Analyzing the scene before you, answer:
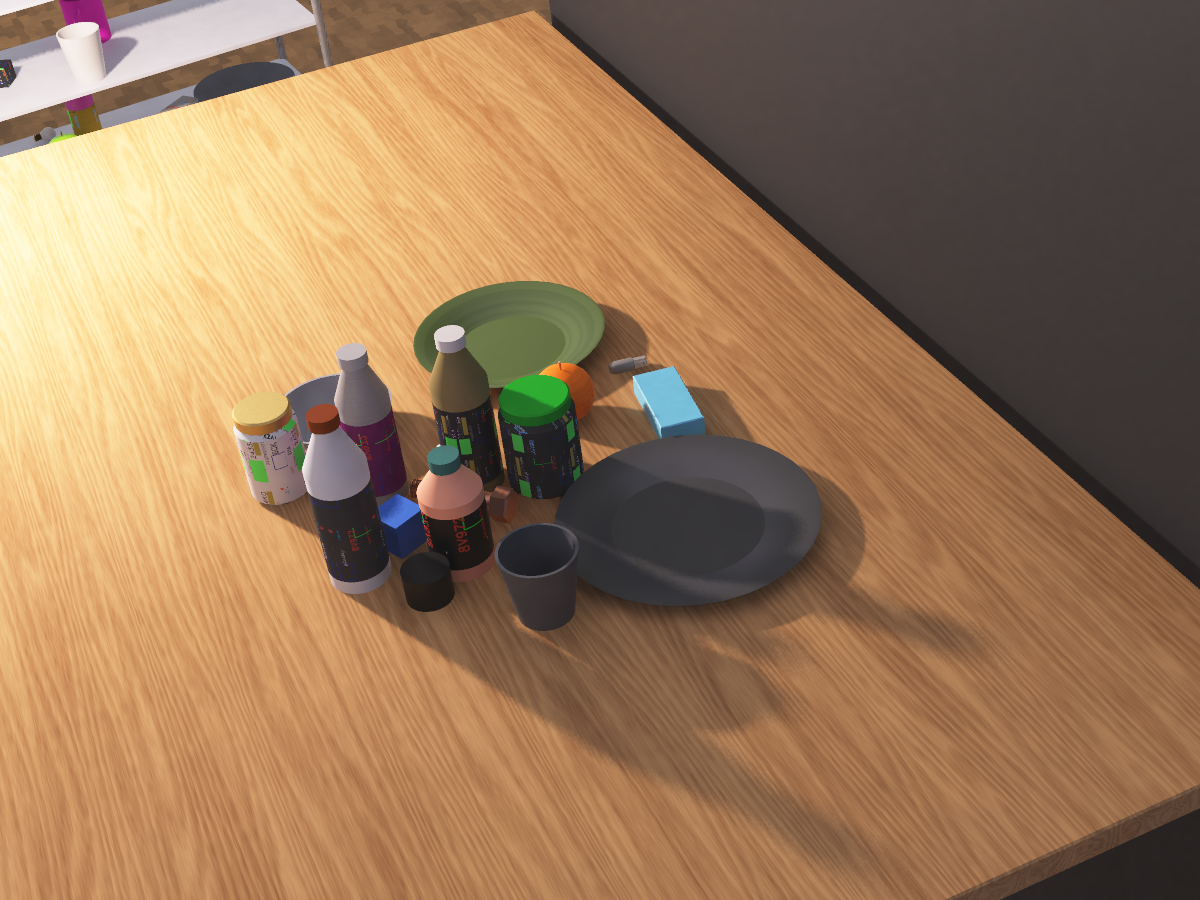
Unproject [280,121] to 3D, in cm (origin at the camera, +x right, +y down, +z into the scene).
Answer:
(-46.6, -47.9, 255.2)

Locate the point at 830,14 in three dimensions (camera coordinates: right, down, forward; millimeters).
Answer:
(255, -482, 1935)

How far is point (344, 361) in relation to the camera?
170.2 centimetres

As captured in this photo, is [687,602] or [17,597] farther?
[17,597]

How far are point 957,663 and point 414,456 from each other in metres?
0.63

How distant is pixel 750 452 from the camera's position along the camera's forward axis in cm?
178.2

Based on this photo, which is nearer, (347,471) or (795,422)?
(347,471)

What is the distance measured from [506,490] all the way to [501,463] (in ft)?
0.19

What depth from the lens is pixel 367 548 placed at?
5.464 ft

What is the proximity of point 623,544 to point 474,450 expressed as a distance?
7.20 inches

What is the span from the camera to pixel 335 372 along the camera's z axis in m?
2.01

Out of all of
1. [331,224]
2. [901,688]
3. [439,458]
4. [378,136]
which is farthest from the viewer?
[378,136]

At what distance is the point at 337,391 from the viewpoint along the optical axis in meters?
1.73

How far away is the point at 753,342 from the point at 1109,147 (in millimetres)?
530

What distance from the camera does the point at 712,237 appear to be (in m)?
2.16

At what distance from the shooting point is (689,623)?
1.61 metres

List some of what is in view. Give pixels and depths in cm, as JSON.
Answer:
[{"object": "bottle", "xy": [344, 505], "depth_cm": 162.7}, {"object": "cylinder", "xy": [427, 581], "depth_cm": 164.2}]

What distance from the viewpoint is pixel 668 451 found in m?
1.80
